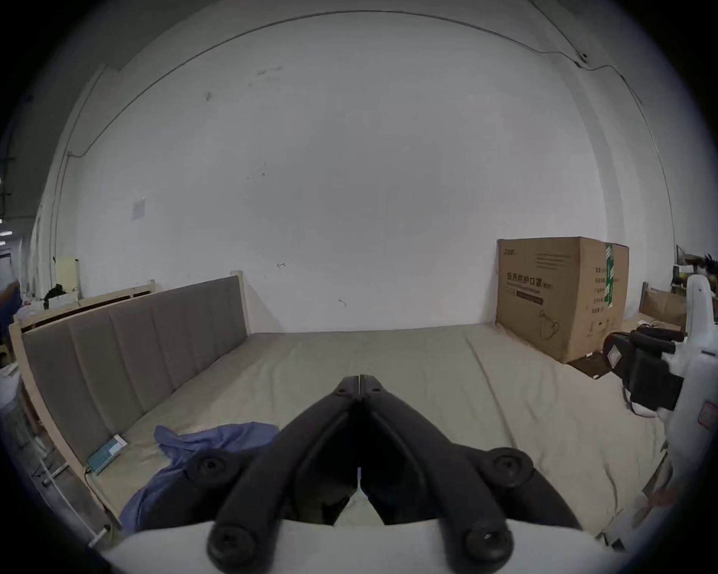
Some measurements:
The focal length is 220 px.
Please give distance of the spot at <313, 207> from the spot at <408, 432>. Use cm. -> 116.0 cm.
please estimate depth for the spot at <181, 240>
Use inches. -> 44.2 in.
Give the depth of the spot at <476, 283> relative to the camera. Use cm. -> 112.5 cm.
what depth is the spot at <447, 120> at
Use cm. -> 95.6 cm.
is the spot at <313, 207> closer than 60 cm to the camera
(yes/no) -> No.
